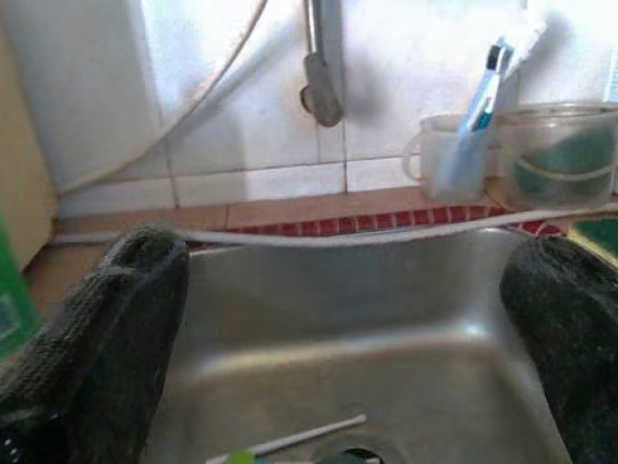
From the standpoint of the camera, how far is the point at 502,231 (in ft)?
1.59

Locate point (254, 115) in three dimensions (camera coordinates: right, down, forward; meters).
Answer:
(-0.058, -0.121, 0.522)

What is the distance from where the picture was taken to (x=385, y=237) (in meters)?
0.48

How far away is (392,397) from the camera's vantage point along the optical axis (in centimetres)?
50.0

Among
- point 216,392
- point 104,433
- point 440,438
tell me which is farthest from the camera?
point 216,392

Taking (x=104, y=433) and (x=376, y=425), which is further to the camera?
(x=376, y=425)

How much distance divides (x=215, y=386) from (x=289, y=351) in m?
0.08

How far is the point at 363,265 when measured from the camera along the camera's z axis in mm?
505

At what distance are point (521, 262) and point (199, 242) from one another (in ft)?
1.39

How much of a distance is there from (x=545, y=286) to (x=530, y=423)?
437 mm

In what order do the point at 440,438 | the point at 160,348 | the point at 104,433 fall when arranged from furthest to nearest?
the point at 440,438, the point at 160,348, the point at 104,433

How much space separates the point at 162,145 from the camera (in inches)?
20.69

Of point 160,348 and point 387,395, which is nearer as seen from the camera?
point 160,348

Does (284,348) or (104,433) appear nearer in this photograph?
(104,433)

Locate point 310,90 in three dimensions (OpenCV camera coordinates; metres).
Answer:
(0.001, -0.127, 0.450)

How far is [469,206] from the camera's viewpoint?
1.689 feet

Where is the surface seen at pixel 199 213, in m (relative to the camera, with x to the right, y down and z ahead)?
(-0.117, -0.020, 0.539)

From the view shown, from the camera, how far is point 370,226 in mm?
499

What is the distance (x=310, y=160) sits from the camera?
0.55 m

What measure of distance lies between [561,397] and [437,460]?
40.4 cm

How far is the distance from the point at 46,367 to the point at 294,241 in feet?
1.38

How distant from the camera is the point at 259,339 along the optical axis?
20.96 inches

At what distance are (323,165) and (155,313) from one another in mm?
477
